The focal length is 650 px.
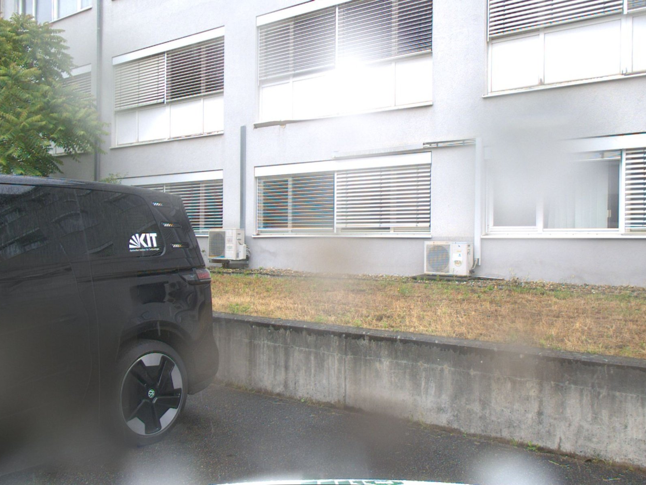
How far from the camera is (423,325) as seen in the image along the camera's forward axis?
596 centimetres

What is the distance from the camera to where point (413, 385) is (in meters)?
5.33

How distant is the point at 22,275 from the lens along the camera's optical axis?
4.01 m

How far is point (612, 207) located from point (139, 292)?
7780 mm

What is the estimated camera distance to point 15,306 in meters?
3.97

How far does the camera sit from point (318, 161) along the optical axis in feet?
42.4

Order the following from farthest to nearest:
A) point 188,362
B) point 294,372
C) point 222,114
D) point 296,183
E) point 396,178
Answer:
1. point 296,183
2. point 222,114
3. point 396,178
4. point 294,372
5. point 188,362

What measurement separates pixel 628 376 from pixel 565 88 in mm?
6624

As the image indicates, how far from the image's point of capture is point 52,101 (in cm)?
1400

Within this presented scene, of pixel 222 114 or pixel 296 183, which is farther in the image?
pixel 296 183

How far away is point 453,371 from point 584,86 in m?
6.34

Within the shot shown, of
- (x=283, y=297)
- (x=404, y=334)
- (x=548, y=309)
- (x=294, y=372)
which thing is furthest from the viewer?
(x=283, y=297)

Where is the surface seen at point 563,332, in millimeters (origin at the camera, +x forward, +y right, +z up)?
(5505, 2018, -719)

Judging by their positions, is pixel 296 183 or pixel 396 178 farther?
pixel 296 183

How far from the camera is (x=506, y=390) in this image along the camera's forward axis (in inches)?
190

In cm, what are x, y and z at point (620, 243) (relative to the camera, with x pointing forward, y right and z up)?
(950, 432, -2)

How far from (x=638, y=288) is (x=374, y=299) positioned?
379 cm

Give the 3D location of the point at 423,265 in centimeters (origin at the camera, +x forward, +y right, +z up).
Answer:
(1149, 177, -38)

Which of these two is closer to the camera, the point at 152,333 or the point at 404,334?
the point at 152,333

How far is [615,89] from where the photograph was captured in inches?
375

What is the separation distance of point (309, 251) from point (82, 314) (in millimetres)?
8831

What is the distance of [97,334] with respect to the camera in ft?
14.5

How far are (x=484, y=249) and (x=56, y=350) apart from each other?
26.2 ft
